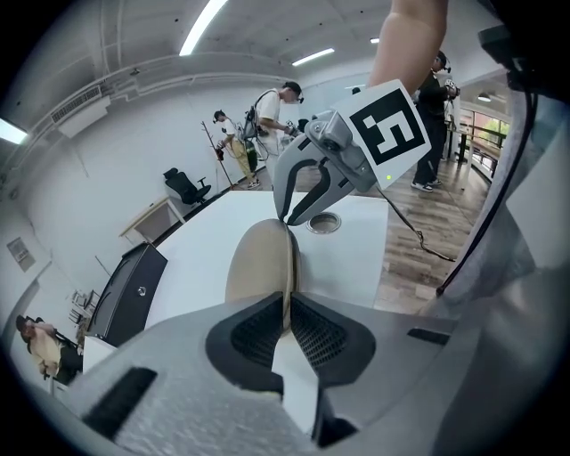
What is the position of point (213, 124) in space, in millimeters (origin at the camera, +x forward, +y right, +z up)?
(2540, -1723, 2466)

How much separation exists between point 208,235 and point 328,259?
0.308 meters

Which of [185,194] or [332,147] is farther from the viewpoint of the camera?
[185,194]

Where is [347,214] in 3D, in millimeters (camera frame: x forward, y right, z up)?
(247, 122, 24)

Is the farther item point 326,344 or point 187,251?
point 187,251

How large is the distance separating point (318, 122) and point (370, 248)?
0.176 metres

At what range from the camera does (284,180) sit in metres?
0.162

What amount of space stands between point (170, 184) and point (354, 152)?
318.4cm

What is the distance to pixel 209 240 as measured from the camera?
31.6 cm

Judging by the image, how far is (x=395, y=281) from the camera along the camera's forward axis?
0.782m

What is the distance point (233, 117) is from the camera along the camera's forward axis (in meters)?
2.822

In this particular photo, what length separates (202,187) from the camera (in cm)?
261.9

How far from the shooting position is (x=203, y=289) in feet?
0.660

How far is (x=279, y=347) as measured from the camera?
112mm

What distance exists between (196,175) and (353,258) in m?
3.494

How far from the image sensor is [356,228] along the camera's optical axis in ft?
0.697

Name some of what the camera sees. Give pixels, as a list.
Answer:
- case [263,267]

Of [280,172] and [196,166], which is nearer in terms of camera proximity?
[280,172]
